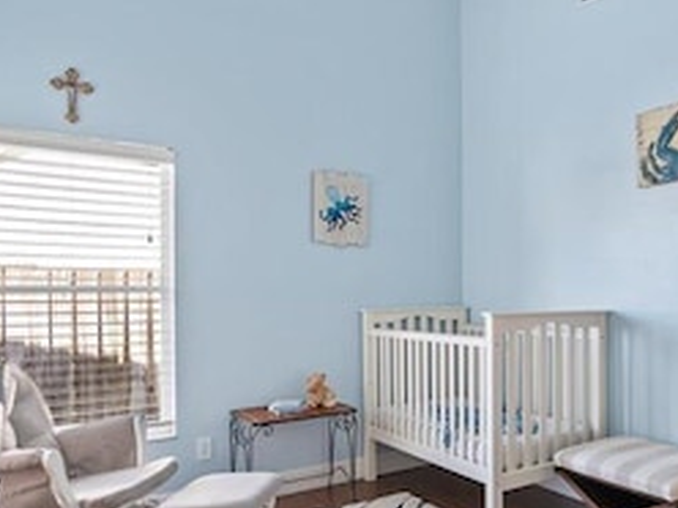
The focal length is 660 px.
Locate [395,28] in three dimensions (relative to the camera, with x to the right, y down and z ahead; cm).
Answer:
(44, -148, 449)

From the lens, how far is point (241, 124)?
411cm

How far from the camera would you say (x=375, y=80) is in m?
4.42

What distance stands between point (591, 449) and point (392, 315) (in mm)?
1713

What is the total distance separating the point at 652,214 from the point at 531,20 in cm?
158

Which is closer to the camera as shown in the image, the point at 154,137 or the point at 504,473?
the point at 504,473

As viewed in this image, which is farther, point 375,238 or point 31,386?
point 375,238

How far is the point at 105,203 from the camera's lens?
12.7ft

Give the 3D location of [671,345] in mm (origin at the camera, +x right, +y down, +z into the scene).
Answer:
(1608, 442, 2860)

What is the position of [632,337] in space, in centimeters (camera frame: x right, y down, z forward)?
(151, 43, 308)

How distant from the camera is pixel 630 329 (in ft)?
10.2

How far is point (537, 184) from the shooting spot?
12.6 ft

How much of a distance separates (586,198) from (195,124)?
220 centimetres

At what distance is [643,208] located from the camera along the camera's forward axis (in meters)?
3.07

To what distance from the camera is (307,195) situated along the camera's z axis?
4.23 m

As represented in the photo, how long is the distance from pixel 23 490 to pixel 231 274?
1703 mm

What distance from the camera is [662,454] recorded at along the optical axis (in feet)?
8.47

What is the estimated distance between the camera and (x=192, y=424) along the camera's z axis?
154 inches

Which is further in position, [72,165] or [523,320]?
[72,165]

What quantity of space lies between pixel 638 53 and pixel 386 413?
8.09 ft

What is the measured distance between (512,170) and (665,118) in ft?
4.05
